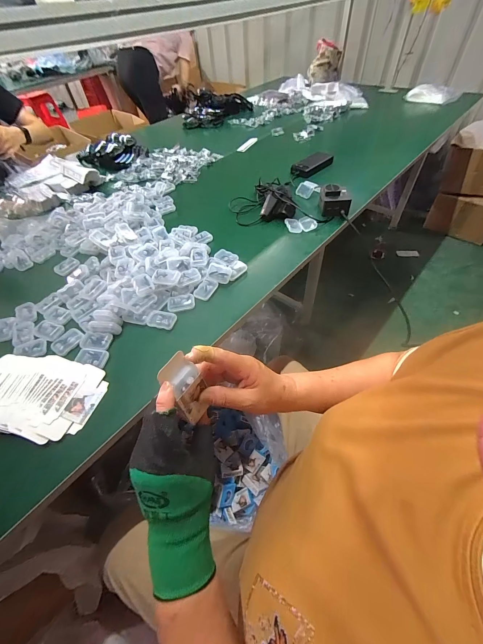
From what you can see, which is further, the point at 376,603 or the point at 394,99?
the point at 394,99

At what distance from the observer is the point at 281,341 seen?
127.5 cm

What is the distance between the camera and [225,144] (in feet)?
4.295

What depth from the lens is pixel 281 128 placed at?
1137 millimetres

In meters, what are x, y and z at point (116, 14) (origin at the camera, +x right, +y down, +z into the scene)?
(-0.240, -0.592, 0.511)

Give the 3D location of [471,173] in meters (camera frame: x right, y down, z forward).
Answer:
(1.262, -0.815, 1.454)

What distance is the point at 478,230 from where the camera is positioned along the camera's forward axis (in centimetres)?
159.9

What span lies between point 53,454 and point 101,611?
48.0 cm

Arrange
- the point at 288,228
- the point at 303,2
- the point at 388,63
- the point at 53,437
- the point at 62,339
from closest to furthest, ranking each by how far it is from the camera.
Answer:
the point at 53,437 → the point at 62,339 → the point at 288,228 → the point at 303,2 → the point at 388,63

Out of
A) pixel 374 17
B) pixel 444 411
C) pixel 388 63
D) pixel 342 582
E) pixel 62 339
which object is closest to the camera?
pixel 342 582

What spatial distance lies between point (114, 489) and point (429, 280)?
174.2cm

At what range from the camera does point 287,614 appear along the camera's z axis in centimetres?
18.1

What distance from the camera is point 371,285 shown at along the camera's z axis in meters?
1.508

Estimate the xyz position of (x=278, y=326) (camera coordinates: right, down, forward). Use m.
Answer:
(0.186, 0.025, 1.330)

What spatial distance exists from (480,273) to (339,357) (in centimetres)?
105.3

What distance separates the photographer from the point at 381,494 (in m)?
0.186

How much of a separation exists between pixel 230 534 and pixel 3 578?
34.9 centimetres

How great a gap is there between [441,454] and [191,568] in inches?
9.83

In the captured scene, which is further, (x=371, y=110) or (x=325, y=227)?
(x=371, y=110)

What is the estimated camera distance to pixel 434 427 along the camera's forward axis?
0.192m

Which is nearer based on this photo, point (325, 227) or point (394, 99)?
point (325, 227)

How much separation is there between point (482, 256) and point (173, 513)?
2.089m

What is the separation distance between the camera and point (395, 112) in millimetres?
1242
